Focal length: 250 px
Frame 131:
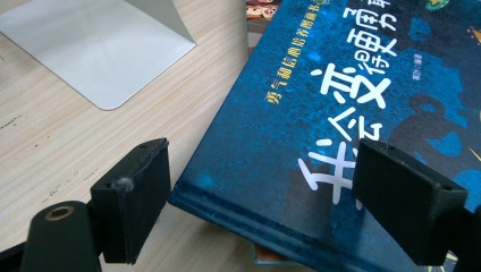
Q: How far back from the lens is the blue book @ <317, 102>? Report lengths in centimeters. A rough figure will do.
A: 12
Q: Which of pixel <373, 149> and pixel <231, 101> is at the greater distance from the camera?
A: pixel <231, 101>
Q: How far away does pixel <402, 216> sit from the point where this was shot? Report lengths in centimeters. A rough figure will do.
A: 7
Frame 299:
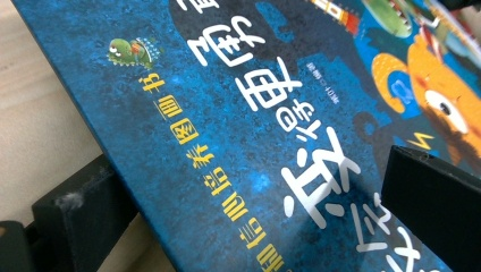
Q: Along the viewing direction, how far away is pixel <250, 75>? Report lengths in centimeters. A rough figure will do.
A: 10
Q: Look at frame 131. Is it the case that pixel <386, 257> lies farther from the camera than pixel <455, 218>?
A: Yes
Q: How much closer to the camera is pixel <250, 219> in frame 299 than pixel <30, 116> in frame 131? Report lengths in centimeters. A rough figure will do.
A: 8
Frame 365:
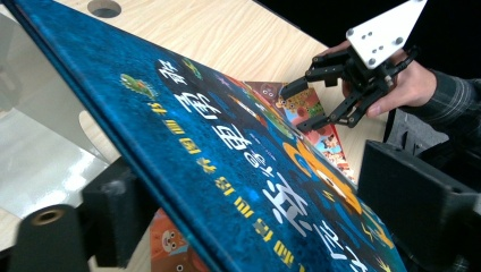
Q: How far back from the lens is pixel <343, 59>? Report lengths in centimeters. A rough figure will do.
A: 33
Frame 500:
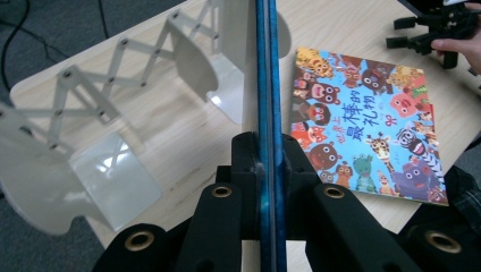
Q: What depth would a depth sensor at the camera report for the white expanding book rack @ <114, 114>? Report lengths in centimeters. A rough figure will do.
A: 36
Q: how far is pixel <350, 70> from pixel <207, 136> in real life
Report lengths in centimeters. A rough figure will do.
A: 30
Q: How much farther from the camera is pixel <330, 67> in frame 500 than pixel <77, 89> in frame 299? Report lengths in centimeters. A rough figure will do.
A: 40
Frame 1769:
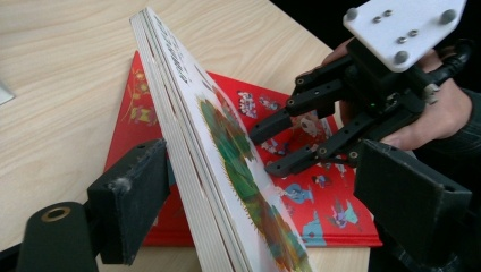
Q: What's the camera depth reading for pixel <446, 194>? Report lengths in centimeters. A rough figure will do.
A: 6
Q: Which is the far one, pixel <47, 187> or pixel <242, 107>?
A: pixel <242, 107>
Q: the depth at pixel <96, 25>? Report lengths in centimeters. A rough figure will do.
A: 25
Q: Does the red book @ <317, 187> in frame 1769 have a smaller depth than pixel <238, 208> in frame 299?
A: No
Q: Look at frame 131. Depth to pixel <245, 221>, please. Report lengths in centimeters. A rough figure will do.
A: 9
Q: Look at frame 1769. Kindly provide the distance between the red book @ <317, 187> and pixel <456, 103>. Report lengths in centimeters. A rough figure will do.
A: 14
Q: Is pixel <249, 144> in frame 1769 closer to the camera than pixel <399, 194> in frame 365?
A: No
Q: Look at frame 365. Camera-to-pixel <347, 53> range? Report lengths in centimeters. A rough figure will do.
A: 32
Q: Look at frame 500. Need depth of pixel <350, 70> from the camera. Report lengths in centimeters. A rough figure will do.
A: 47
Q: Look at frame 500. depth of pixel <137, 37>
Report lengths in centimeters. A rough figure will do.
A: 48
